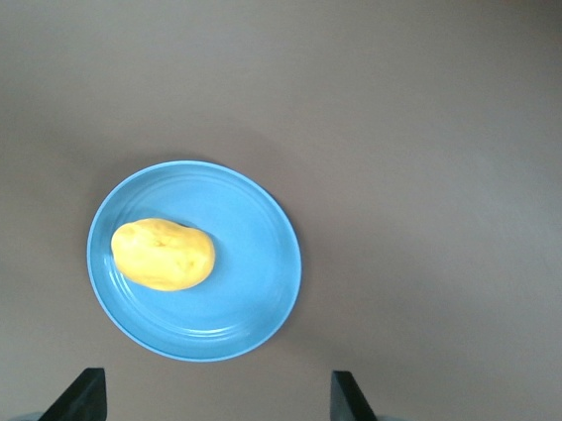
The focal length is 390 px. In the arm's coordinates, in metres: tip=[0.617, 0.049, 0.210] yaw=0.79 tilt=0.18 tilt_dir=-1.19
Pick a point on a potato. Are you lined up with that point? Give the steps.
Potato: at (164, 255)
Where the gripper would land: (249, 242)
Offset right in the picture ≈ -0.069 m
Offset up in the picture ≈ 0.001 m
Picture right, in the arm's axes = (cos(yaw), sin(yaw)) = (cos(0.79), sin(0.79)) = (0.704, 0.710)
Picture up, in the arm's axes = (-sin(yaw), cos(yaw)) = (-0.710, 0.704)
Move = offset right × picture right + offset up × picture up = -0.069 × (0.704, 0.710) + 0.001 × (-0.710, 0.704) = (-0.049, -0.048) m
New position = tip + move = (0.617, 0.049) + (-0.049, -0.048) = (0.568, 0.001) m
Length of the move = √((-0.049)² + (-0.048)²) = 0.069 m
Lined up (within 0.02 m)? 0.069 ≥ 0.02, so no
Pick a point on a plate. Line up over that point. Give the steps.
Plate: at (249, 271)
Where the gripper would land: (249, 242)
Offset right in the picture ≈ -0.001 m
Offset up in the picture ≈ -0.029 m
Picture right, in the arm's axes = (cos(yaw), sin(yaw)) = (cos(0.79), sin(0.79)) = (0.704, 0.710)
Picture up, in the arm's axes = (-sin(yaw), cos(yaw)) = (-0.710, 0.704)
Move = offset right × picture right + offset up × picture up = -0.001 × (0.704, 0.710) + (-0.029) × (-0.710, 0.704) = (0.020, -0.021) m
New position = tip + move = (0.617, 0.049) + (0.020, -0.021) = (0.637, 0.028) m
Length of the move = √(0.020² + (-0.021)²) = 0.029 m
Lined up already (within 0.02 m)? 0.029 ≥ 0.02, so no
